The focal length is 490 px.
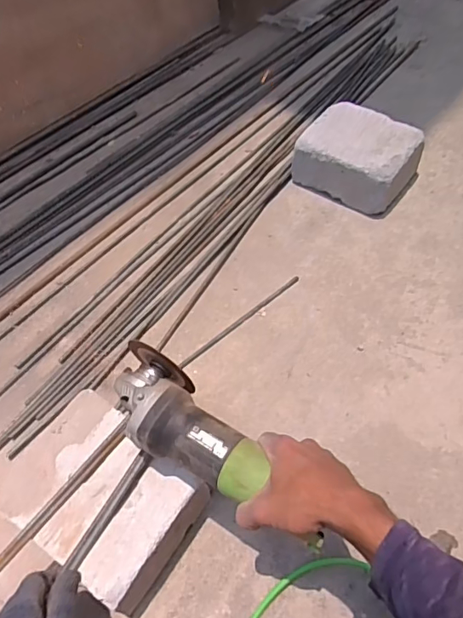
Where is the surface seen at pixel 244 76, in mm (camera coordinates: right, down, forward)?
(35, -616, 1288)

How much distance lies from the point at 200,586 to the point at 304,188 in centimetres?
74.3

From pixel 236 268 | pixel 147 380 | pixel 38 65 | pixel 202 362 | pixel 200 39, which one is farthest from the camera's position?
pixel 200 39

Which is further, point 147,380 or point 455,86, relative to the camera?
point 455,86

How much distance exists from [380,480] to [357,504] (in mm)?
293

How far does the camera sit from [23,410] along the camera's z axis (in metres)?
0.726

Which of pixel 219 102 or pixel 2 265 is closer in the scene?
pixel 2 265

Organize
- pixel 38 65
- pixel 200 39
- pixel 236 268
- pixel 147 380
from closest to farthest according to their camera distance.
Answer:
pixel 147 380, pixel 236 268, pixel 38 65, pixel 200 39

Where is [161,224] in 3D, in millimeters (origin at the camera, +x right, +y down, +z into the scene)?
(-137, -165, 947)

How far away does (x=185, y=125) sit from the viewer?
1152mm

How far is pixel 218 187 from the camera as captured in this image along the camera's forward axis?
1.010 m

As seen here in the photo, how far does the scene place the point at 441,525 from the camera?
1.983 feet

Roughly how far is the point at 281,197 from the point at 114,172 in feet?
1.211

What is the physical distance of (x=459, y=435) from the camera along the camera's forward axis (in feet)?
2.208

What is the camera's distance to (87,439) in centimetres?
59.2

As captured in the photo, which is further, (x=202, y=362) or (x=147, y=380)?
(x=202, y=362)

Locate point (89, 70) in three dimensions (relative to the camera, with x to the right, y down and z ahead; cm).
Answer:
(-35.4, -59.6, 121.5)

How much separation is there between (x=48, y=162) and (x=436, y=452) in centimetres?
97.7

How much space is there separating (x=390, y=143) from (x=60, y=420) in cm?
75.3

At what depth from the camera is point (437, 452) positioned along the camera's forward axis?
660 mm

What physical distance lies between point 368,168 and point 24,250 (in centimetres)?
65.8

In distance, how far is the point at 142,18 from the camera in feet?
4.128

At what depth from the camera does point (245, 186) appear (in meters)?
1.006
